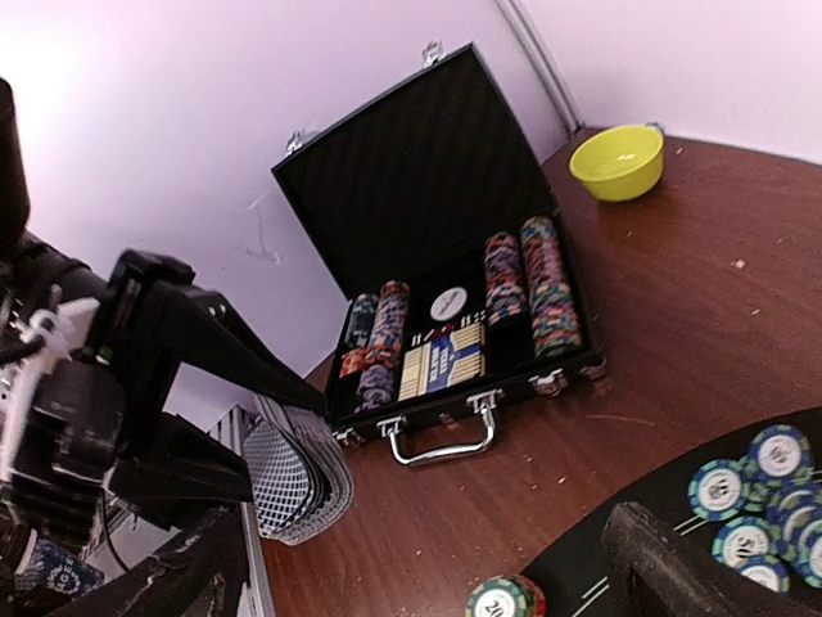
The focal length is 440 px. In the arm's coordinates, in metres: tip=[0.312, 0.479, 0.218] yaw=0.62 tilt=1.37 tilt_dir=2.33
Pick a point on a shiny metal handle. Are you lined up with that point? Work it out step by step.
Shiny metal handle: pixel (446, 453)
Going straight down, the gripper lands: below the picture
Offset right in the picture ~ -0.102 m
Offset up in the picture ~ 0.166 m
Picture right, in the arm's axes = (cos(yaw), sin(yaw)) = (cos(0.62), sin(0.62)) = (0.814, 0.581)
Picture up, in the arm's axes = (-sin(yaw), cos(yaw)) = (-0.581, 0.814)
Move = offset right * picture right + offset up * picture up = -0.102 * (0.814, 0.581) + 0.166 * (-0.581, 0.814) = (-0.179, 0.076) m
New position = tip + move = (0.312, 0.479) + (-0.179, 0.076) = (0.133, 0.555) m
Distance to move = sqrt((-0.179)**2 + 0.076**2) = 0.194 m
Lined up (within 0.02 m)? 0.194 >= 0.02, so no
